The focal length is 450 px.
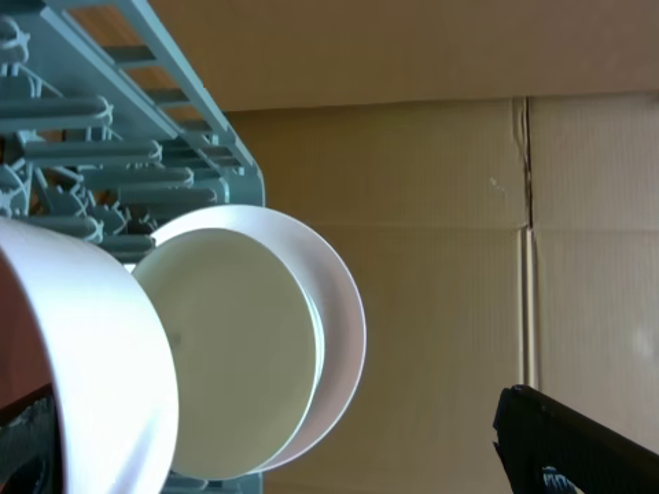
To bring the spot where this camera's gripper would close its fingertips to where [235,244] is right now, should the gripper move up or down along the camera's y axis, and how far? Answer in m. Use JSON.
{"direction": "up", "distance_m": 0.035}

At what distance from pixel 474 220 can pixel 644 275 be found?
229 mm

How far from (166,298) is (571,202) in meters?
0.603

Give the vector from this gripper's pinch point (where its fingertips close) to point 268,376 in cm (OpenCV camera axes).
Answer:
(-1.8, 2.4, 10.3)

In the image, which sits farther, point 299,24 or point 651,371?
point 651,371

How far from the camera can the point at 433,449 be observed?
61.9cm

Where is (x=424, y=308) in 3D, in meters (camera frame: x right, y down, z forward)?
(0.132, 0.085, 0.639)

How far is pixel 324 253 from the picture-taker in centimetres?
33.1

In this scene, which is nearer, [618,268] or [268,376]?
[268,376]

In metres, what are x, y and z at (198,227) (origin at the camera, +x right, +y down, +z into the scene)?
(-0.090, -0.014, 0.299)

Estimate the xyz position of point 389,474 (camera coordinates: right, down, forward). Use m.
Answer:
(0.080, 0.311, 0.618)

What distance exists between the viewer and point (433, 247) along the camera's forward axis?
2.124ft

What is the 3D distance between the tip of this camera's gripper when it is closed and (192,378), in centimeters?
12.9

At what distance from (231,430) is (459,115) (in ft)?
1.934

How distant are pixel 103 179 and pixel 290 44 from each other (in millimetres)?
301

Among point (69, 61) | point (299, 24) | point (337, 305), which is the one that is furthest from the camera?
point (299, 24)

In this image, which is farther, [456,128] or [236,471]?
[456,128]

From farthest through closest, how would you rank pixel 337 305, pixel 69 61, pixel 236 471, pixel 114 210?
pixel 337 305, pixel 114 210, pixel 69 61, pixel 236 471

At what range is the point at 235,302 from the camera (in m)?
0.206

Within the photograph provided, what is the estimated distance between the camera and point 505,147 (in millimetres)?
659

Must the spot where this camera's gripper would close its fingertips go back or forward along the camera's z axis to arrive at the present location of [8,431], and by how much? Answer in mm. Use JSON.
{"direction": "back", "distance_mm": 27}

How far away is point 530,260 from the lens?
640mm

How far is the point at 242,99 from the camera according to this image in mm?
600

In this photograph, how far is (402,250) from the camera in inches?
25.55

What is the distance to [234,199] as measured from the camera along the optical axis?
485 mm

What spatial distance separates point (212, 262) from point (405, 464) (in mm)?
525

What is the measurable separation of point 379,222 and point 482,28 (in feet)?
0.906
